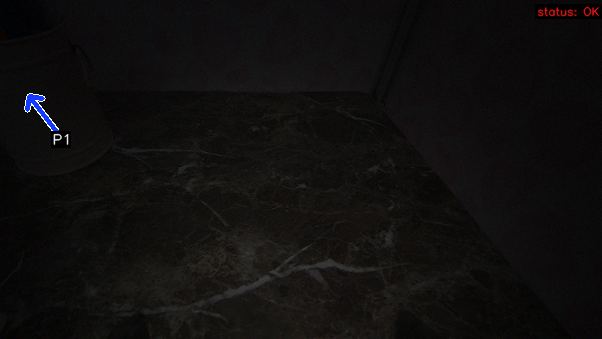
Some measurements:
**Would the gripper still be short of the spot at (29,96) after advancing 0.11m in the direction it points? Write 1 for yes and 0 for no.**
1

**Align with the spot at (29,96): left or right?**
left

